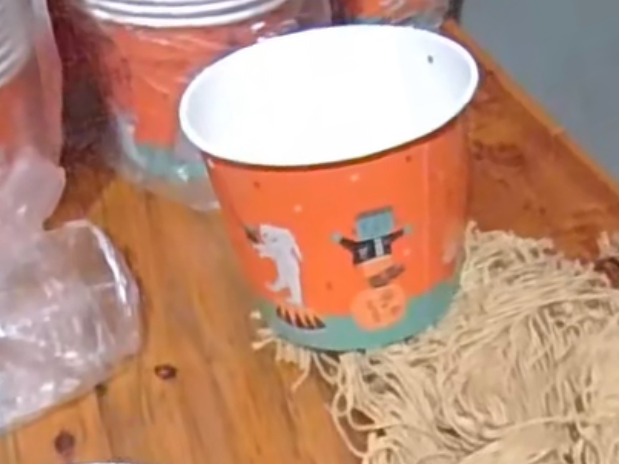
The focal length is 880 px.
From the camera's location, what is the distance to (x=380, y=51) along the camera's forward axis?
1.713 ft

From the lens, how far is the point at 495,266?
531 millimetres

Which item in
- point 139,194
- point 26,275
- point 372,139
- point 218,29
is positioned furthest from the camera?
point 139,194

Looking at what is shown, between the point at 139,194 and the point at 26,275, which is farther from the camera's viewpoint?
the point at 139,194

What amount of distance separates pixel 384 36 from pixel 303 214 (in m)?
0.152

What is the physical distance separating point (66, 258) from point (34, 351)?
0.057m

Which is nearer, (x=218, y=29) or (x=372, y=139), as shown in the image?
(x=372, y=139)

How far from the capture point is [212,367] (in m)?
0.520

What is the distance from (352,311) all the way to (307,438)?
7.1 centimetres

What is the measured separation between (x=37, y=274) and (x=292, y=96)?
18.3cm

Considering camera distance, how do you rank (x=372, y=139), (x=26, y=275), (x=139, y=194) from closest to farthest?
(x=372, y=139) < (x=26, y=275) < (x=139, y=194)

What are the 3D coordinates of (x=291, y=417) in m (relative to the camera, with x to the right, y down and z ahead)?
(-0.010, 0.100, 0.490)

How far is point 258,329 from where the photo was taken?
21.16 inches

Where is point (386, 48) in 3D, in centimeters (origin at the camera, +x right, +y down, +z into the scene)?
(4.7, -11.1, 52.3)

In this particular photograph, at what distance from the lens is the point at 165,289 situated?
0.575 m

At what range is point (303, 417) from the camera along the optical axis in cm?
49.0

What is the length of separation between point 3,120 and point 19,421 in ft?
0.577

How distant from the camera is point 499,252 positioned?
0.540 metres

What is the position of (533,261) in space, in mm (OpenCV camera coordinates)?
(136, 18, 532)

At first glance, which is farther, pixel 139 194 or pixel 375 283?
pixel 139 194

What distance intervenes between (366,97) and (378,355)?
142 millimetres

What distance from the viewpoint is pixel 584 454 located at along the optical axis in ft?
1.336

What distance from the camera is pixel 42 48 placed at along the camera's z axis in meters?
0.520
